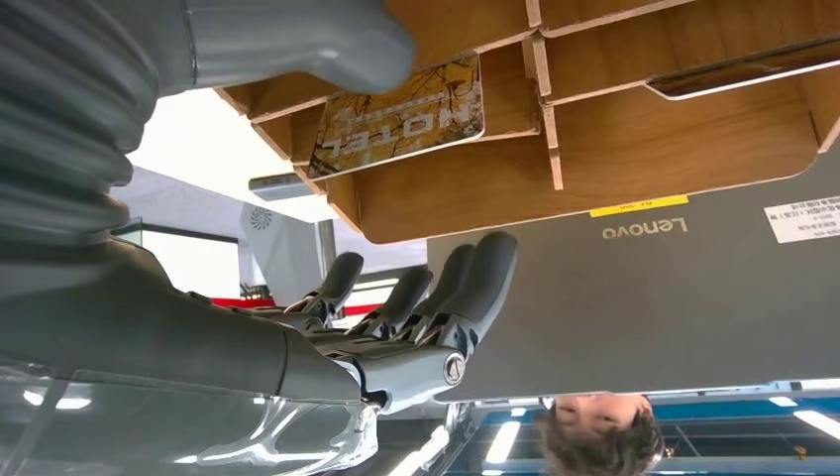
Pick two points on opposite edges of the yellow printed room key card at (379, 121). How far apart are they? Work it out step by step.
Real size ≈ 5.6 cm
Opposite edges: (317, 138), (481, 95)
Apparent size = sqrt((481 - 317)^2 + (138 - 95)^2) = 170 px
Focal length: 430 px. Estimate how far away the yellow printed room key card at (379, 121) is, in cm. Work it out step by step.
Distance from the camera = focal length * real size / apparent size = 430 * 5.6 / 170 = 14.2 cm
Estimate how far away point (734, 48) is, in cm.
13.8
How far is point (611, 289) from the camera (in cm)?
33.9
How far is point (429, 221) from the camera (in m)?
0.215
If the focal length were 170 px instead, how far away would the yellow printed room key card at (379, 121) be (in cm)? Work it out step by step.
Distance from the camera = focal length * real size / apparent size = 170 * 5.6 / 170 = 5.6 cm
